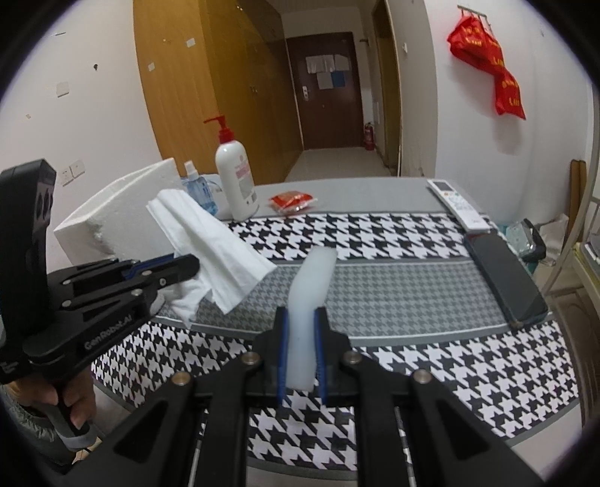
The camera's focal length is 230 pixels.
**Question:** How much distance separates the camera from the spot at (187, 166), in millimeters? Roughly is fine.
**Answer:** 394 mm

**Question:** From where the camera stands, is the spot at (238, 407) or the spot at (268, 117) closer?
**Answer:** the spot at (238, 407)

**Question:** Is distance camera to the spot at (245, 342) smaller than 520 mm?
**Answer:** yep

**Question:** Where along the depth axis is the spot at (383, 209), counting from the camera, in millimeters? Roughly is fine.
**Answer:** 379 mm

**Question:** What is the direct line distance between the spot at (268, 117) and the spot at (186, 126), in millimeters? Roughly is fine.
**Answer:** 1025 mm

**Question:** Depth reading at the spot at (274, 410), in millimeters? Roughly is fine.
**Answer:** 160 mm

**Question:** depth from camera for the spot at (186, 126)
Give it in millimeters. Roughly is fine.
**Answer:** 1235 mm

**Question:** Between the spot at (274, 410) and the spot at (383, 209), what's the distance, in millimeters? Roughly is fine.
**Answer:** 347 mm

